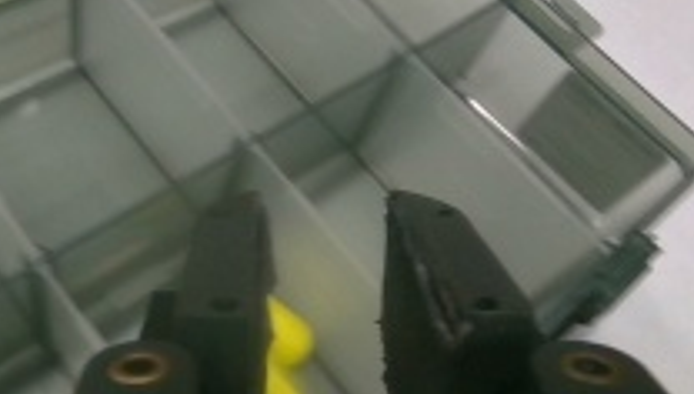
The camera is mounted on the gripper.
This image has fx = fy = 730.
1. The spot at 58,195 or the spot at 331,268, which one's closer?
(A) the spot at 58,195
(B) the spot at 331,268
B
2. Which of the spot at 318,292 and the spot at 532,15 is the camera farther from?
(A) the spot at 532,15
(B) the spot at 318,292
A
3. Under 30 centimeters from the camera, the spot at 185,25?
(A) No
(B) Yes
B
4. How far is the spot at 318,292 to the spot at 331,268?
1.0 centimeters
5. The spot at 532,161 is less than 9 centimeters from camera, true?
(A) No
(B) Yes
A
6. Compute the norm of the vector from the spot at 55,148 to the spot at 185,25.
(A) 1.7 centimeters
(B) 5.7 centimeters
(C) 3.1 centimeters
B
